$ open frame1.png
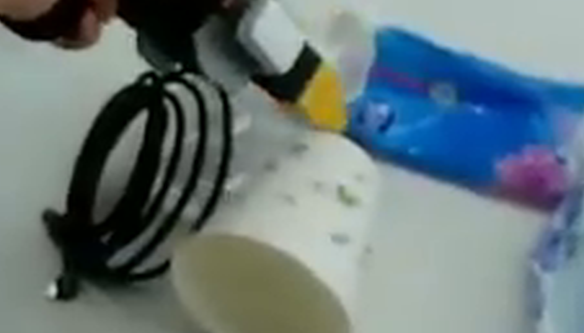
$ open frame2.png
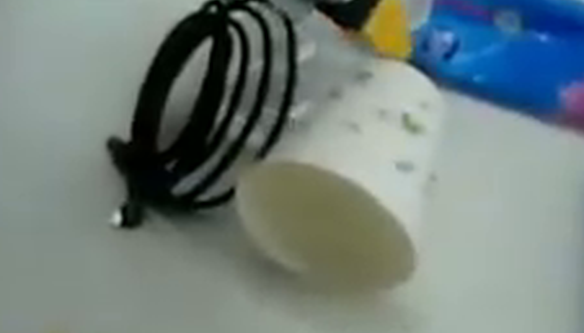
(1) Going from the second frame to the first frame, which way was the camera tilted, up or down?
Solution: Up.
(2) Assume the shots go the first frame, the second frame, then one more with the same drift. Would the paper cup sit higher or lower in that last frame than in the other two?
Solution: Higher.
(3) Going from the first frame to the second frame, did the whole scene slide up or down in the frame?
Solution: Up.
